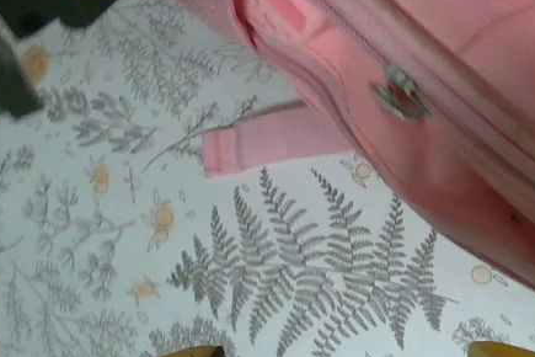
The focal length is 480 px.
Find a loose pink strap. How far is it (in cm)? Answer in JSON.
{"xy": [272, 143], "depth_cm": 25.7}
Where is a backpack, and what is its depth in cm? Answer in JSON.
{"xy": [520, 73], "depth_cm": 12.3}
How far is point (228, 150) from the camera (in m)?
0.27
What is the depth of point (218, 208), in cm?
26.8
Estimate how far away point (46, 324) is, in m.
0.31
